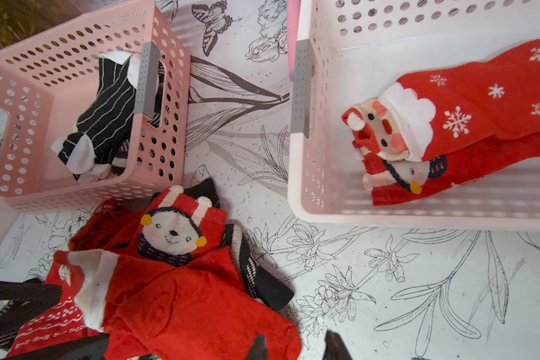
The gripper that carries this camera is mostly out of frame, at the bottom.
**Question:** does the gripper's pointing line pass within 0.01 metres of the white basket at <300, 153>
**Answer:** nope

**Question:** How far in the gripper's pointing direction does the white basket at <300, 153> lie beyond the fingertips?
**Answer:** approx. 131 millimetres

